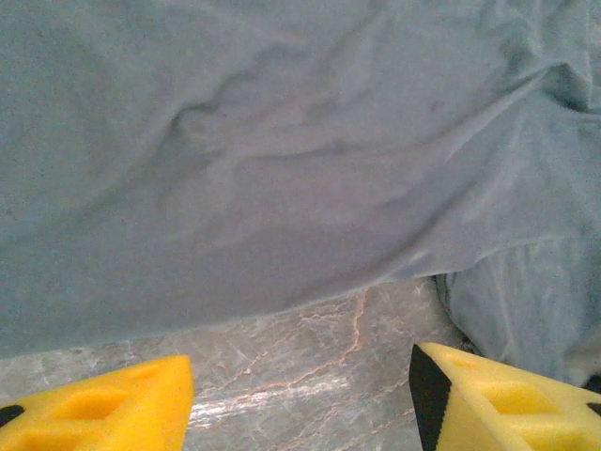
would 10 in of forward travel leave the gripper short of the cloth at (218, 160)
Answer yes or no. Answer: no
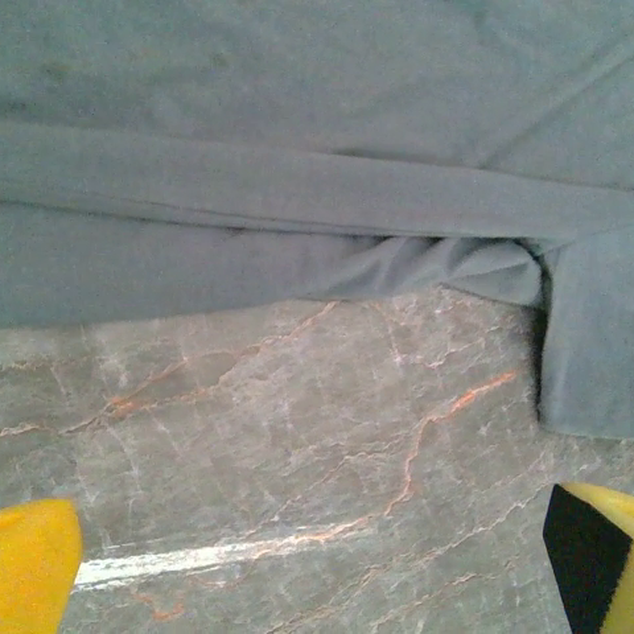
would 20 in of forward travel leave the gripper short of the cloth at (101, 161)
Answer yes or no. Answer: no
